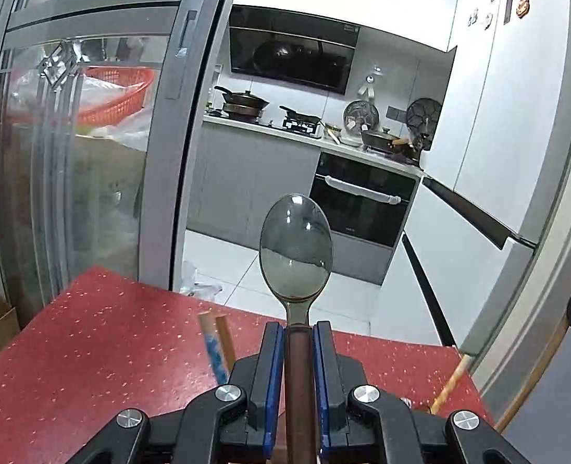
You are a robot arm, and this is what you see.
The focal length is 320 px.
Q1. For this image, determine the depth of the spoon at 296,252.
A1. 12.4 centimetres.

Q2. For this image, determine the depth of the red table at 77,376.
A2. 32.7 centimetres.

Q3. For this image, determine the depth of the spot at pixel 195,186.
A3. 211.9 centimetres.

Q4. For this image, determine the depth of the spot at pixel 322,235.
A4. 13.0 centimetres.

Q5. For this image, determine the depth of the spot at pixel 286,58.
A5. 216.0 centimetres.

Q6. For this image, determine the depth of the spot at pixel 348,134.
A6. 225.7 centimetres.

